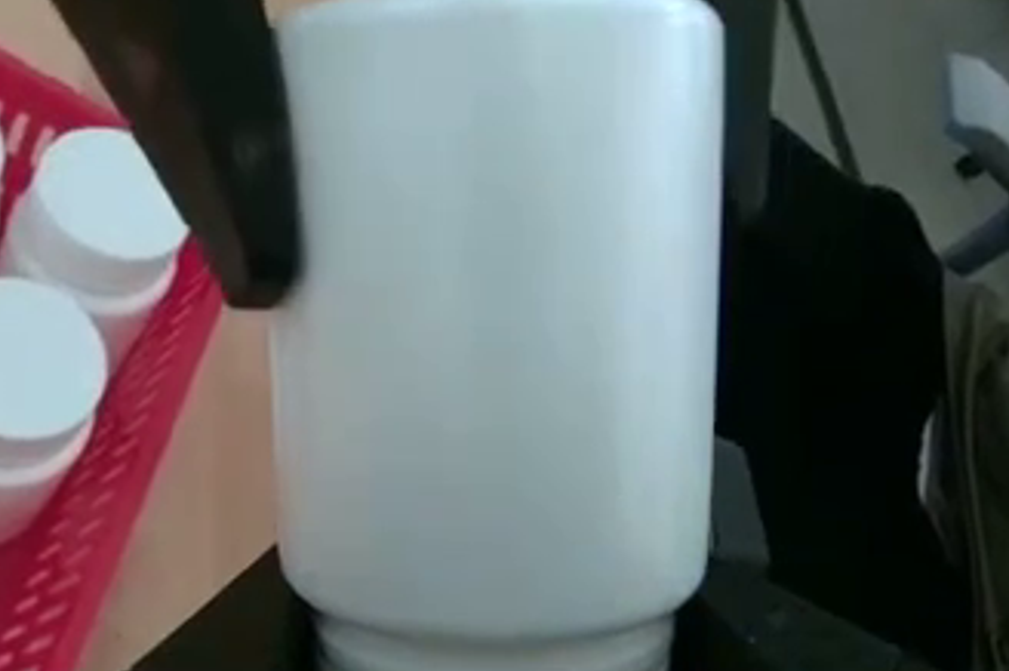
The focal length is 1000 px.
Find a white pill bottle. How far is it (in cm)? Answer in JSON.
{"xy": [496, 324], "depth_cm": 7.6}
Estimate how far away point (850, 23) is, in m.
2.648
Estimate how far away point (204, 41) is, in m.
0.078
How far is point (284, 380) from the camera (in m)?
0.087
